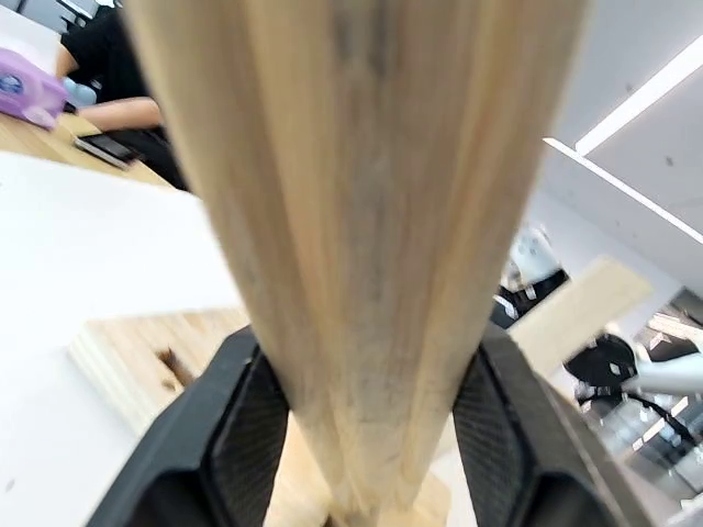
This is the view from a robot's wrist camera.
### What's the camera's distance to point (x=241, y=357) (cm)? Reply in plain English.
Point (x=241, y=357) lies at roughly 6.8 cm from the camera.

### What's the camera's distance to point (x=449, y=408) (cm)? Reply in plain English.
Point (x=449, y=408) lies at roughly 8.2 cm from the camera.

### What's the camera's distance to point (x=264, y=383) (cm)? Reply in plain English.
Point (x=264, y=383) lies at roughly 6.8 cm from the camera.

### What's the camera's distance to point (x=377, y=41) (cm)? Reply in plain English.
Point (x=377, y=41) lies at roughly 3.3 cm from the camera.

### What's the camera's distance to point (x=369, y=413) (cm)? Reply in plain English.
Point (x=369, y=413) lies at roughly 7.7 cm from the camera.

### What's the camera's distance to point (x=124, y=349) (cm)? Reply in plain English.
Point (x=124, y=349) lies at roughly 19.5 cm from the camera.

